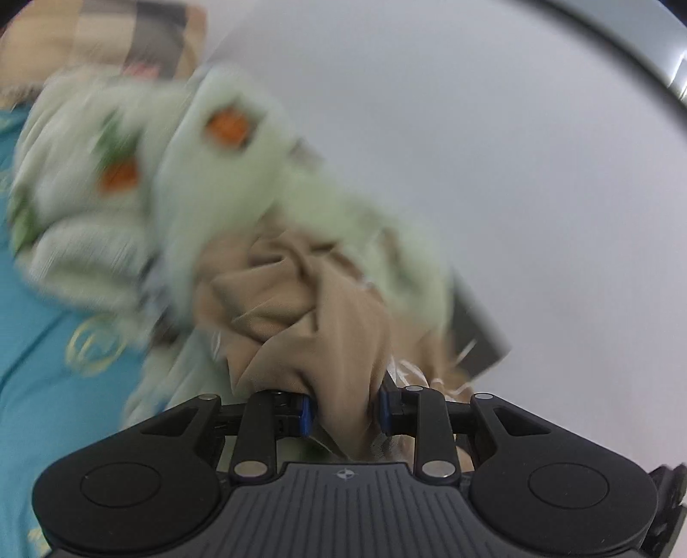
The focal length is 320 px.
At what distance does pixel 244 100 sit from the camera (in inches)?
10.08

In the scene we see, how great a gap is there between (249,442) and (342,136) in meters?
0.56

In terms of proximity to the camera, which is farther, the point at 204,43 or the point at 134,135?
the point at 204,43

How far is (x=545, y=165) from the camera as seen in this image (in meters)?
0.35

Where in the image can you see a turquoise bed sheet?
(39, 378)

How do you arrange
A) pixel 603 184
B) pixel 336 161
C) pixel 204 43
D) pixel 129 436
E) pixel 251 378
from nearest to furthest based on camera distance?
pixel 129 436, pixel 251 378, pixel 603 184, pixel 336 161, pixel 204 43

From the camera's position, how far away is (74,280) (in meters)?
0.22

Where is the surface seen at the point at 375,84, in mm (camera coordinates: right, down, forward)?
(52, -387, 480)

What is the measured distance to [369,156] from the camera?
0.50 metres

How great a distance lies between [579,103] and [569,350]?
1.189ft

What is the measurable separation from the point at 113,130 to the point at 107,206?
6.9cm

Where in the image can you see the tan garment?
(309, 309)

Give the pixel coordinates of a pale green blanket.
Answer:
(142,180)

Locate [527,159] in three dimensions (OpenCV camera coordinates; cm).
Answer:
(25.3, -19.5, 36.5)

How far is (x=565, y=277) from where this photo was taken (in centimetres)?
34.9

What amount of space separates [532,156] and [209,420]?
1.550 ft

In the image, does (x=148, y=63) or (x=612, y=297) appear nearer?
(x=612, y=297)

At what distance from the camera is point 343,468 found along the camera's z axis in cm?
6.1

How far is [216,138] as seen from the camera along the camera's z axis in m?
0.22

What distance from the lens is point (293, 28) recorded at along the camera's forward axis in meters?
0.58
